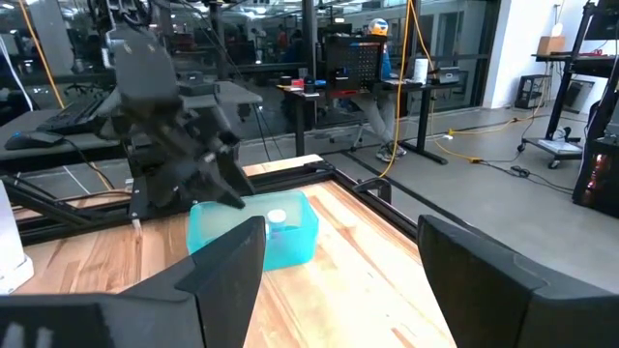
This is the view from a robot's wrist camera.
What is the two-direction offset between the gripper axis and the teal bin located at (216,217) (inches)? Left 6.6 inches, down 7.1 inches
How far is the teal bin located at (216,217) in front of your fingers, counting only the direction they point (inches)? Approx. 13.4 inches
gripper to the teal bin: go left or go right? Left
